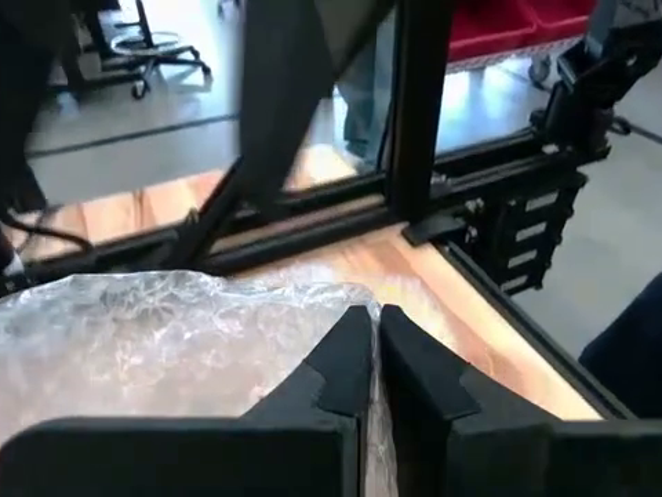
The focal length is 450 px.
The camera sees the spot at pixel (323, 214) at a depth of 0.4 meters.
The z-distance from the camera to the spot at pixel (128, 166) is 2.0 meters.
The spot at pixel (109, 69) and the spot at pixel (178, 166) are 1.1 meters apart.
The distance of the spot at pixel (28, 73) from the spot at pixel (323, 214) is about 0.3 meters.
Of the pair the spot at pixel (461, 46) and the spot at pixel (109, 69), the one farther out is the spot at pixel (109, 69).
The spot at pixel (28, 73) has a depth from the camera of 0.1 meters.
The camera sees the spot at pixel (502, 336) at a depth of 0.3 meters.
